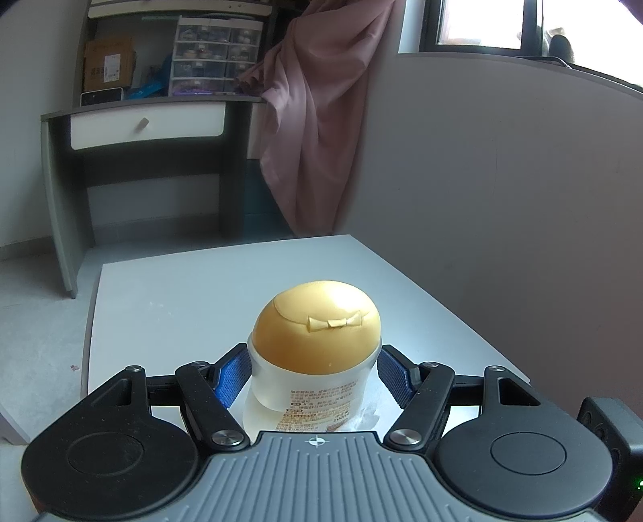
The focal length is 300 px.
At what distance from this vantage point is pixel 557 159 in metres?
0.568

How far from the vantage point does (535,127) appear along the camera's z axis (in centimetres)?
59.8

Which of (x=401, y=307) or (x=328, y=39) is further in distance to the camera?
(x=328, y=39)

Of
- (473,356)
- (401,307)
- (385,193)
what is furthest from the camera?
(385,193)

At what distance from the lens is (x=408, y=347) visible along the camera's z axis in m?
0.390

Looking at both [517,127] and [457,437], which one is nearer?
[457,437]

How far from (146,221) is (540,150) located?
221.7cm

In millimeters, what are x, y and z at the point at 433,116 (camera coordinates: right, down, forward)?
(421, -622, 928)

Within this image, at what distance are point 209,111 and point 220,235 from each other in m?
0.976

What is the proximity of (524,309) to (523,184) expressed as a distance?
0.373 meters

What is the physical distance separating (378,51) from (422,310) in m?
1.303

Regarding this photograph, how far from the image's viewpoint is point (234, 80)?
4.533 feet

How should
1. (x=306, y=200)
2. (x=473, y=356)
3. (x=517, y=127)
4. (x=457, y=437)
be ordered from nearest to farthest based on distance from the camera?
1. (x=457, y=437)
2. (x=473, y=356)
3. (x=517, y=127)
4. (x=306, y=200)

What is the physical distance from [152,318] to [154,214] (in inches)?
72.46

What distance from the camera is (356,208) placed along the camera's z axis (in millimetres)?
1427

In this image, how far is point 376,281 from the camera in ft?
1.748

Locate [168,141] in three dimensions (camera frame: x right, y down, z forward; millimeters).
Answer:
(-701, -645, 1113)

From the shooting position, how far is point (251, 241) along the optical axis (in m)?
1.526

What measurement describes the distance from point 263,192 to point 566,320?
1.387 metres

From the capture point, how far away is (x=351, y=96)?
1.237m

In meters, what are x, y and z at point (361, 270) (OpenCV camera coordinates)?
(0.075, -0.023, 0.558)

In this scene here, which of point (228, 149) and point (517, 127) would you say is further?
point (228, 149)

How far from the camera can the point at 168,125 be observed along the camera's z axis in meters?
1.056
